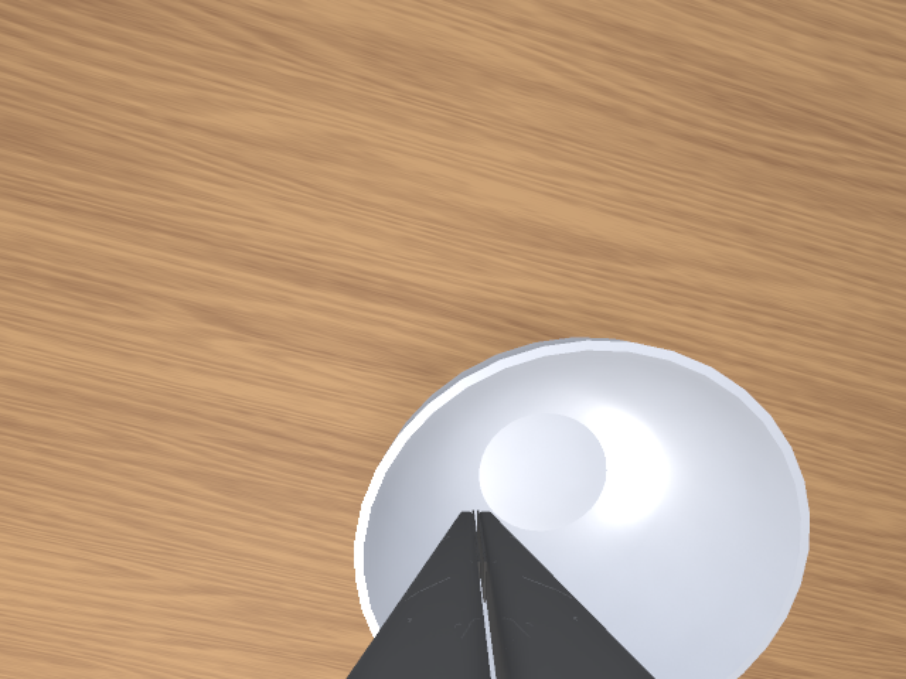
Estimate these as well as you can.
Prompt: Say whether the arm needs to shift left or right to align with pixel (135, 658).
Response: Left.

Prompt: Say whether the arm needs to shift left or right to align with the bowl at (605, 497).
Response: Right.

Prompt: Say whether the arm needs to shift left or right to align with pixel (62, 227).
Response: Left.

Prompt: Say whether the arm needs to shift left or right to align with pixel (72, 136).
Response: Left.

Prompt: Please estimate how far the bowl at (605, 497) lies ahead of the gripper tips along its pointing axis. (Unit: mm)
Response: Roughly 62 mm.

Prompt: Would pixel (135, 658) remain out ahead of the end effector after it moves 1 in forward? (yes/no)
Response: Yes.

